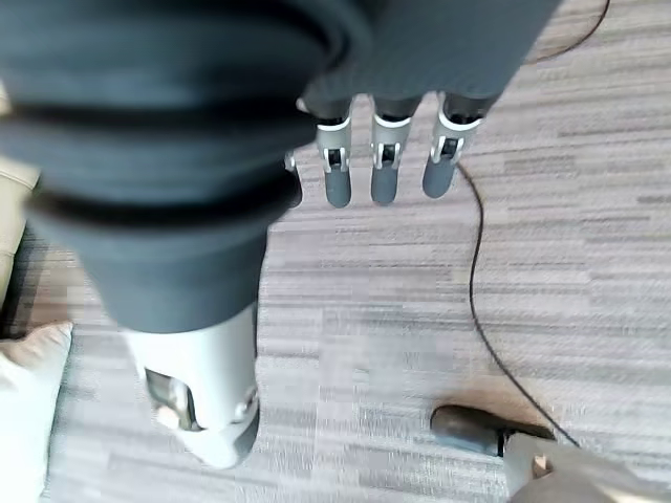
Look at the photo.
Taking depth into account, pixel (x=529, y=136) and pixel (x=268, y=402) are twenty-eight inches apart.
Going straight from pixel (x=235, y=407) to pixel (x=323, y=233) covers twenty-five inches.
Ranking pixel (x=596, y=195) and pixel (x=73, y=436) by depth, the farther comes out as pixel (x=73, y=436).
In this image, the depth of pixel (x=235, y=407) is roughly three inches.
